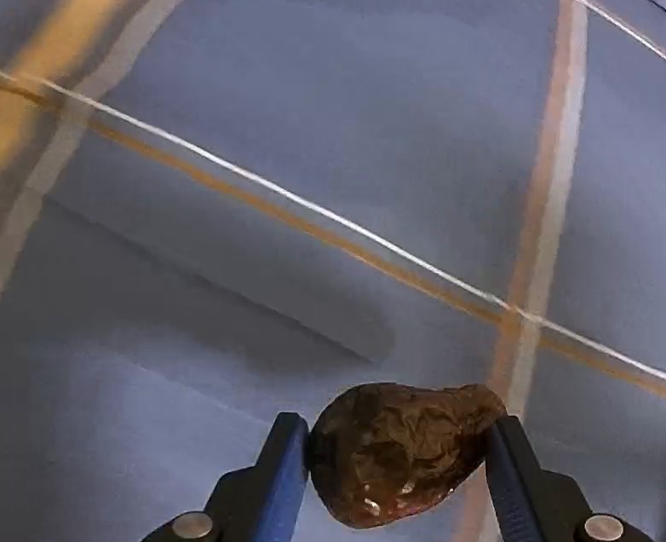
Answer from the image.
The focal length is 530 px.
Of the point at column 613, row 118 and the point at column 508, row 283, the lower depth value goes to the point at column 508, row 283.
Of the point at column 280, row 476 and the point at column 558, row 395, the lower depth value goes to the point at column 280, row 476.
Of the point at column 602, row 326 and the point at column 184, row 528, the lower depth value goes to the point at column 184, row 528.
